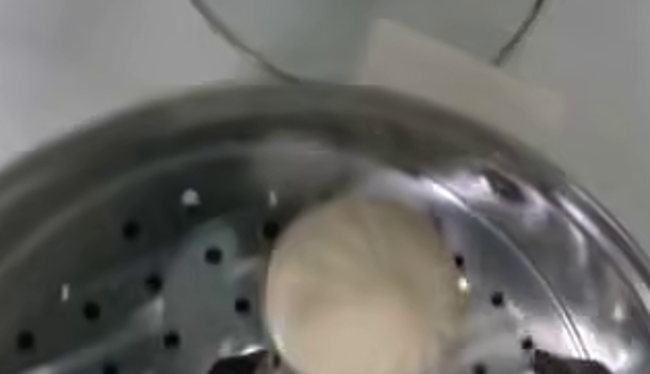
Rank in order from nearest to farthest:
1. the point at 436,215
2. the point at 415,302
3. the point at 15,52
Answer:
the point at 415,302 < the point at 436,215 < the point at 15,52

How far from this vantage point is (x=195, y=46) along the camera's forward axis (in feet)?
1.435

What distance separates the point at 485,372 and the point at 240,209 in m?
0.123

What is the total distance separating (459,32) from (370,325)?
28.4 centimetres

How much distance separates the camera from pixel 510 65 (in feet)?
1.515

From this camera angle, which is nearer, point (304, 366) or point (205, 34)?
point (304, 366)

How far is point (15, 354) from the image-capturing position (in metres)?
0.256

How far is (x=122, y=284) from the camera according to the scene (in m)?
0.266

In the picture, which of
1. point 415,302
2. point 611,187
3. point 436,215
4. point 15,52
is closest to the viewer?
point 415,302

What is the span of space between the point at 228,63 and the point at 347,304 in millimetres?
250

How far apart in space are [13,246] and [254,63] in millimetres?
232

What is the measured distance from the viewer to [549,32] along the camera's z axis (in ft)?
1.546

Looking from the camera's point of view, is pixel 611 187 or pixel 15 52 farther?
pixel 611 187

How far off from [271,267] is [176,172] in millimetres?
52

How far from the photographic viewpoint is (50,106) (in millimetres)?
419

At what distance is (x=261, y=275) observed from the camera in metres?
0.274

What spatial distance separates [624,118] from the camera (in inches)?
18.60

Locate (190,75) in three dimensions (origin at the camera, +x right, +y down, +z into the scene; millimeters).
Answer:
(-84, -70, 436)

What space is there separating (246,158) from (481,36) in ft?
0.842

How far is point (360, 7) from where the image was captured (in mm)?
453

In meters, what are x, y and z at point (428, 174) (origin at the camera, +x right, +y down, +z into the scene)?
(0.038, -0.004, 0.248)

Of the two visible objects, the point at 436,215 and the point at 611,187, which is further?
the point at 611,187

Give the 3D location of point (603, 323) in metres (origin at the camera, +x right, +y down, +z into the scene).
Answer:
(0.106, 0.052, 0.248)
